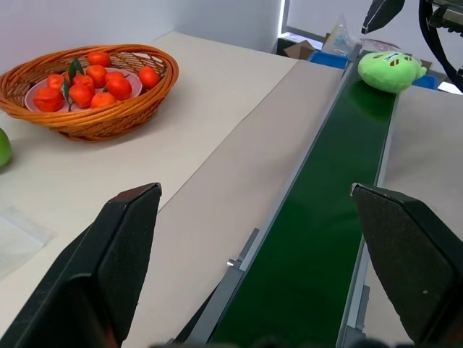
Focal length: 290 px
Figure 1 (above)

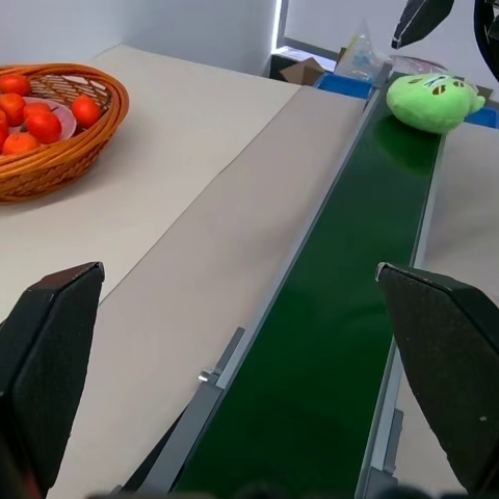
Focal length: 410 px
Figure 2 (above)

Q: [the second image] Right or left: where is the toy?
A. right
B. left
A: A. right
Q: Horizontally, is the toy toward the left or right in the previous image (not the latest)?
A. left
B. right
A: B. right
